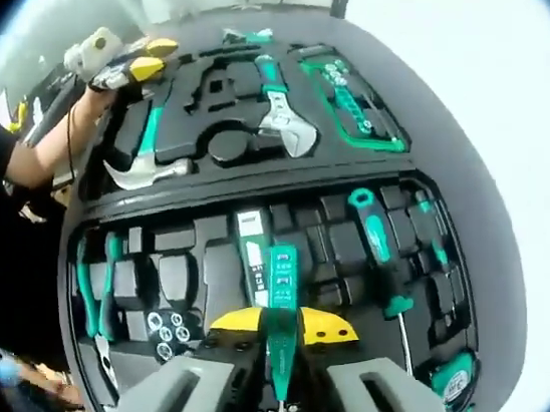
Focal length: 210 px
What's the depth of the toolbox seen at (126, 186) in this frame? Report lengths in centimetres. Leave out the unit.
16.1

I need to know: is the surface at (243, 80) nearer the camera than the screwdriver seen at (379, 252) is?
No.

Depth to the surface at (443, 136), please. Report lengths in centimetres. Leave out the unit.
23.8

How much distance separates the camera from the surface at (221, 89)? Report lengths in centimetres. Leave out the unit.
23.2

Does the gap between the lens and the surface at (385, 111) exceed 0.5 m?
No.

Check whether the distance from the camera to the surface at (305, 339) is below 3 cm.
No.

